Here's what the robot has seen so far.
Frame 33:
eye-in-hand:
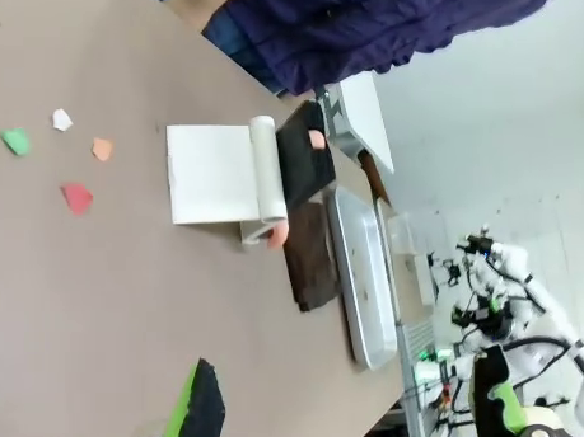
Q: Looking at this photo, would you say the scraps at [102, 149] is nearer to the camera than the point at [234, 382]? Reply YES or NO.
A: YES
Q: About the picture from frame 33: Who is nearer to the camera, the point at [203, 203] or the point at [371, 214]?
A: The point at [203, 203]
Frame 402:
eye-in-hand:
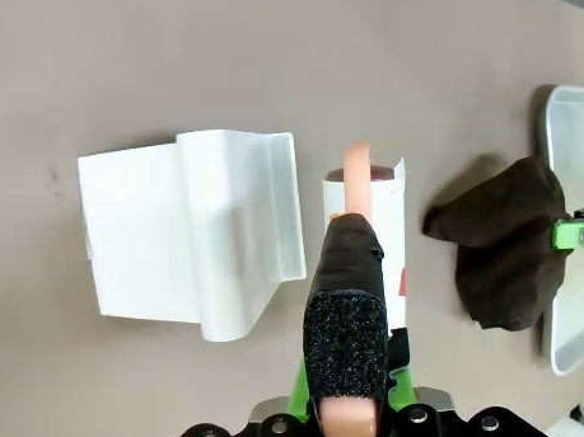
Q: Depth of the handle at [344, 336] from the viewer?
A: Approximately 3.8 inches
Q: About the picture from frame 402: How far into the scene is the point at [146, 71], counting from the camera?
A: Approximately 11.2 inches
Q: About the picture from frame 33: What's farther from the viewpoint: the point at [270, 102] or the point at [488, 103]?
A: The point at [488, 103]
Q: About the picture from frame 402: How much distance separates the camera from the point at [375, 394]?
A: Approximately 3.8 inches
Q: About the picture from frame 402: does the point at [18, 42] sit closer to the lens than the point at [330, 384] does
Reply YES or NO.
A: NO
